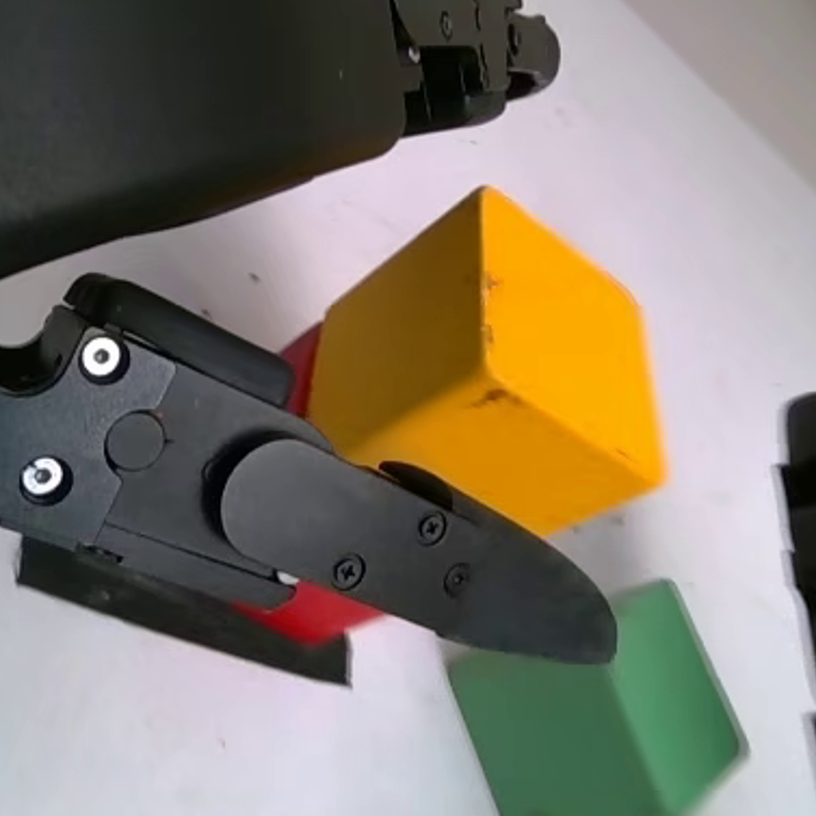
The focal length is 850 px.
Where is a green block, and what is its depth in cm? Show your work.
Pixel: (587, 749)
Endpoints: (485, 772), (717, 680)
Apparent size = sqrt((717 - 485)^2 + (772 - 680)^2) = 250 px
True size: about 6.4 cm
Distance from the camera = focal length * true size / apparent size = 850 * 6.4 / 250 = 21.8 cm
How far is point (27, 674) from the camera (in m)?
0.154
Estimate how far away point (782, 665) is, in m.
0.351
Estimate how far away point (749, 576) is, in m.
0.365
